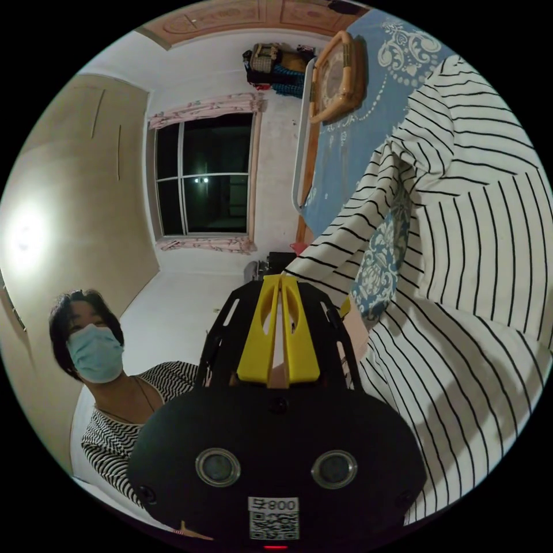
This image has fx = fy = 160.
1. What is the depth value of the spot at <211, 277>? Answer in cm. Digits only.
428.5
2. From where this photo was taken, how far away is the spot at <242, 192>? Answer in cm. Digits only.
360.3
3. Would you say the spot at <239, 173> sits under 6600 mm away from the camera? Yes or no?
Yes
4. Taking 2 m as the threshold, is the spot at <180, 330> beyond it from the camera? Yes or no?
Yes
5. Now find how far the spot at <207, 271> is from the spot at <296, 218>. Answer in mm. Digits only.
2841
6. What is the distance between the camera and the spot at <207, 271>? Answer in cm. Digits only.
438.4
